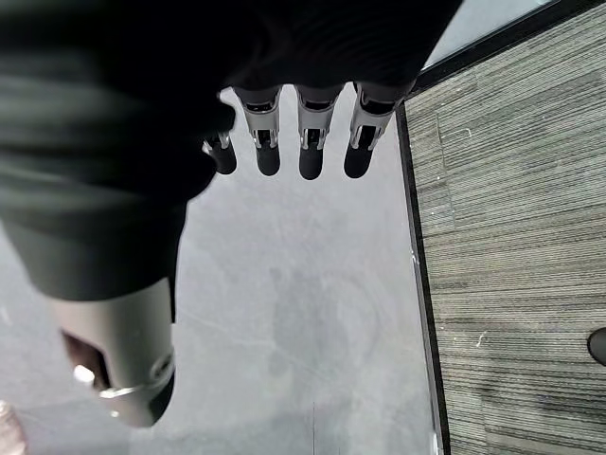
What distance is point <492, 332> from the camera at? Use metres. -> roughly 0.63 metres
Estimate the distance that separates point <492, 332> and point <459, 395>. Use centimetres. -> roughly 16 centimetres
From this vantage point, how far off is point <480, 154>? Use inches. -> roughly 27 inches
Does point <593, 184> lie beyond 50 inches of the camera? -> no
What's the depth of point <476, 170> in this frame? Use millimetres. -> roughly 695 millimetres
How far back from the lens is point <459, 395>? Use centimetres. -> roughly 65 centimetres
